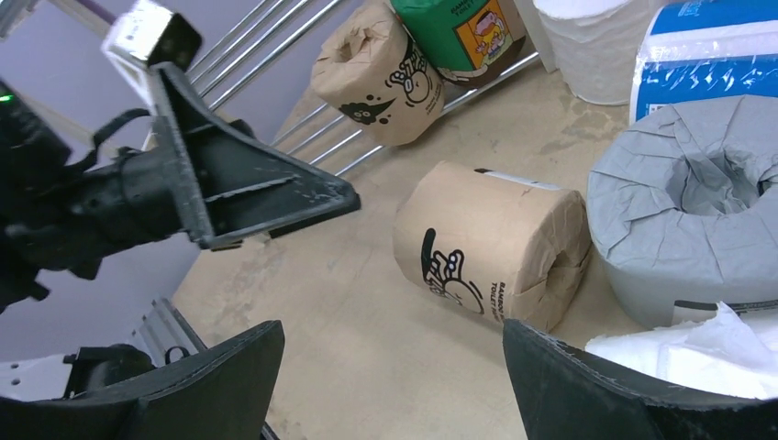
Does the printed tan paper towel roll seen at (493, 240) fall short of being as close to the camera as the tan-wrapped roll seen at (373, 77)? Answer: no
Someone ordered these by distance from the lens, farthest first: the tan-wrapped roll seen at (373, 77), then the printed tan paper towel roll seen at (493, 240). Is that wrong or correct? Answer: correct
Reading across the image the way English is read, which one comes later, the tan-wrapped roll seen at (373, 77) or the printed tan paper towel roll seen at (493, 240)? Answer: the printed tan paper towel roll
